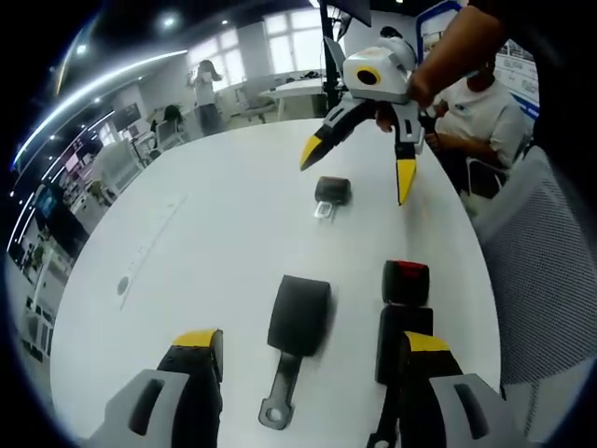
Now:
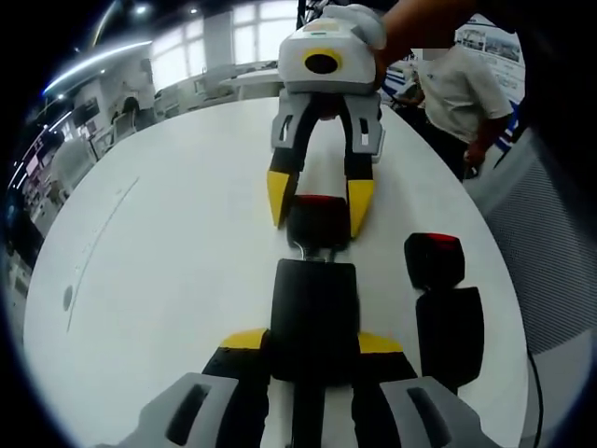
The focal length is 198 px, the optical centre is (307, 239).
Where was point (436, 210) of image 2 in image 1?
[427, 238]
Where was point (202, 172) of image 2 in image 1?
[242, 197]
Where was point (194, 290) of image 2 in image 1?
[231, 286]
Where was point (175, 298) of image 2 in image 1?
[218, 290]
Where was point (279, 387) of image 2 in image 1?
[274, 353]
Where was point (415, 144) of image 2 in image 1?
[429, 169]
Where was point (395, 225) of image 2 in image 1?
[383, 251]
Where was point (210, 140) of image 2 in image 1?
[249, 165]
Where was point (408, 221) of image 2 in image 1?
[395, 248]
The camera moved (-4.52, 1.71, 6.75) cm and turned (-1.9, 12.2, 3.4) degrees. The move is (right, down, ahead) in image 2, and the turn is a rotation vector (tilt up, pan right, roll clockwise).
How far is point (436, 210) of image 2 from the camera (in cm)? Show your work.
Same point in image 1: (427, 238)
Lens distortion: too large to triangulate
Estimated depth: about 20.5 cm
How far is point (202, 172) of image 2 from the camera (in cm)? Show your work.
Same point in image 1: (242, 197)
Lens distortion: too large to triangulate
Estimated depth: about 24.6 cm
